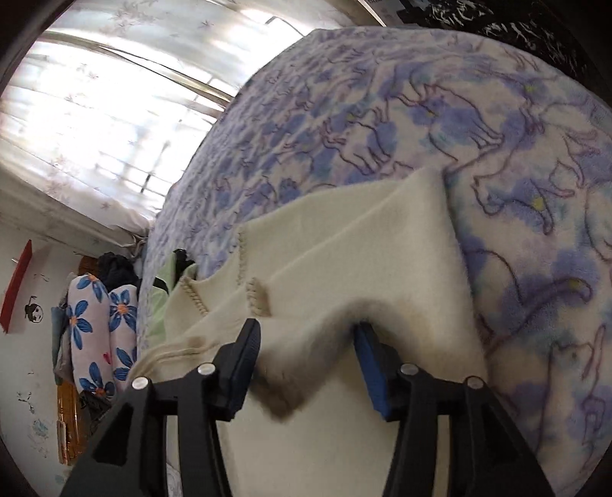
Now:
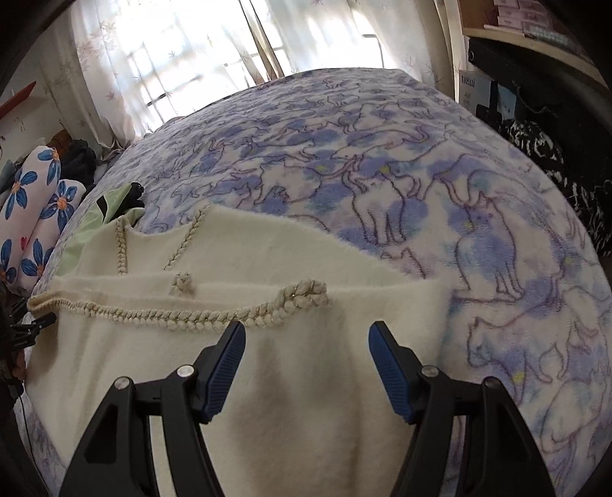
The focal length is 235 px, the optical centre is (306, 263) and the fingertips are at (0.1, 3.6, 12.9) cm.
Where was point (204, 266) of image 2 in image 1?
[265, 266]
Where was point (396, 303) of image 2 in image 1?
[402, 202]
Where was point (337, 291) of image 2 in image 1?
[361, 220]
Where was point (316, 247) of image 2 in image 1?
[333, 202]
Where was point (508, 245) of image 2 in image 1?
[468, 109]
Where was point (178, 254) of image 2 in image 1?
[241, 272]
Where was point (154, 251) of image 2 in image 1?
[222, 283]
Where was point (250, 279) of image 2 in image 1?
[301, 251]
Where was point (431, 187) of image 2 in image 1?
[388, 107]
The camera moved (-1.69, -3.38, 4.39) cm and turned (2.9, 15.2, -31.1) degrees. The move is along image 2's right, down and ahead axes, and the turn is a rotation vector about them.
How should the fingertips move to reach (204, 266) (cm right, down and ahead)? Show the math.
Match in image 1: (265, 266)
Lens distortion: small
With the camera's turn undone = (265, 266) rotated by (-2.9, -15.2, 31.1) degrees = (201, 237)
Parallax in y = 237 − 266 = -29 px
Pixels from centre = 237 − 263 = -26 px
Depth = (focal length × move down − pixels from centre × move ahead) / parallax = (235 × (-3.38) − (-26) × 4.39) / (-29) = (-794.3 − (-114.14)) / (-29) = -680.16 / (-29) = 23.5 cm
Right of the camera ≈ -11.0 cm
Down from the camera ≈ 0.3 cm
From the fingertips = (right, down, depth) − fingertips = (-11.0, 0.3, 23.5) − (0.1, 3.6, 12.9) = (-11.1, -3.3, 10.6) cm
Would the fingertips close on that exact spot? no
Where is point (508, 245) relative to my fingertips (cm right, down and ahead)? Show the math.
Match in image 1: (468, 109)
Lens distortion: too large to triangulate
Depth by eye ≈ 15.2 cm
Right of the camera ≈ 18.1 cm
Down from the camera ≈ -1.6 cm
From the fingertips = (right, down, depth) − fingertips = (18.1, -1.6, 15.2) − (0.1, 3.6, 12.9) = (18.0, -5.2, 2.3) cm
Would the fingertips close on that exact spot? no
